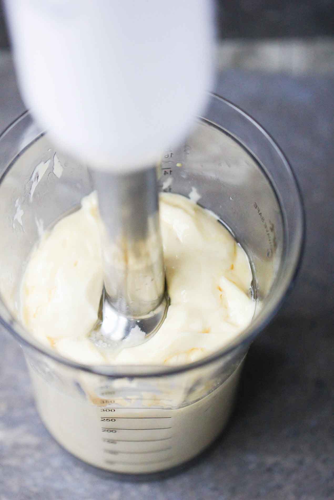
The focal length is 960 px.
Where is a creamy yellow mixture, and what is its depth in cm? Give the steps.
Position in the image: (188, 284)
Edge pixels: (22, 290), (251, 280)
Size in pixels = √((251 - 22)² + (290 - 280)²) = 229 px
Actual size ≈ 8.8 cm
Depth = focal length · actual size / size in pixels = 960 · 8.8 / 229 = 36.9 cm
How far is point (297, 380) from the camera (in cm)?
43.2
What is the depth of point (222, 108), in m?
0.37
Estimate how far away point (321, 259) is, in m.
0.46
